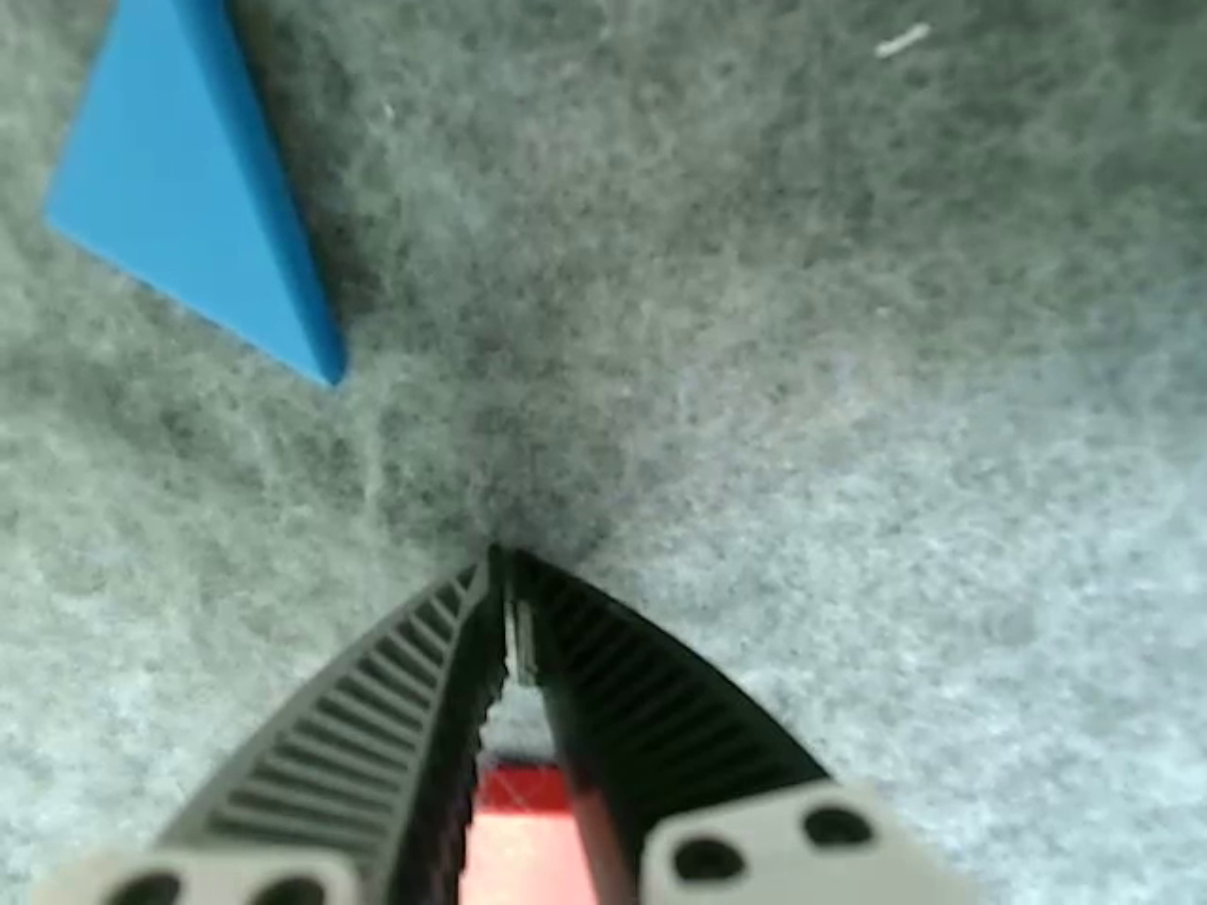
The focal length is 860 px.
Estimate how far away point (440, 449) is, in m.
0.110
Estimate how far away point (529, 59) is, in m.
0.088
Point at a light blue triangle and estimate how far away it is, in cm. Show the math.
Pixel: (191, 180)
Endpoints: (79, 244), (284, 172)
Size in pixels = √((284 - 79)² + (244 - 172)²) = 217 px
Real size ≈ 2.2 cm
Distance = focal length · real size / size in pixels = 860 · 2.2 / 217 = 8.7 cm
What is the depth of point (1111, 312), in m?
0.094
